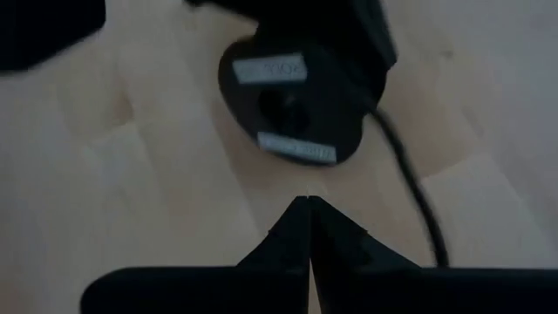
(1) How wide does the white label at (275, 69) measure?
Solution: That'd be about 0.010 m.
